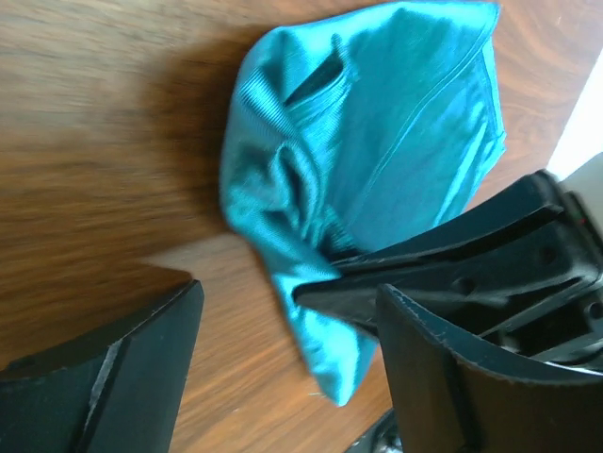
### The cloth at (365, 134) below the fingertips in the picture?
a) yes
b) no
b) no

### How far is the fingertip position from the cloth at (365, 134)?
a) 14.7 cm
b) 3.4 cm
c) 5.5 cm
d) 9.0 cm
d) 9.0 cm

